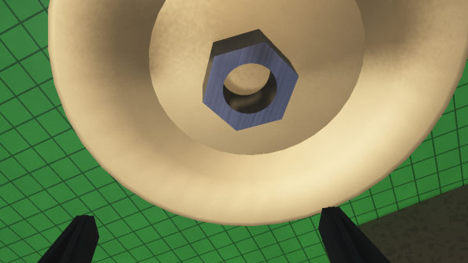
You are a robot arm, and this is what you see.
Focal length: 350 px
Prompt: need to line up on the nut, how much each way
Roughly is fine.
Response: Right 25mm; up 2mm

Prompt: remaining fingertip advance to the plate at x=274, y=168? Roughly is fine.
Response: 86mm

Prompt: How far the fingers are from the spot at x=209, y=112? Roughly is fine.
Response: 90mm

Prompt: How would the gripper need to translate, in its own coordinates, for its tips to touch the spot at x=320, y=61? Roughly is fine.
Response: Right 57mm; up 19mm; forward 89mm

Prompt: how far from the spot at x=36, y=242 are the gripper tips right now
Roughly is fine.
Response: 185mm

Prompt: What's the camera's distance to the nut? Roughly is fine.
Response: 172mm

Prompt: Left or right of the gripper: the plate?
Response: Right

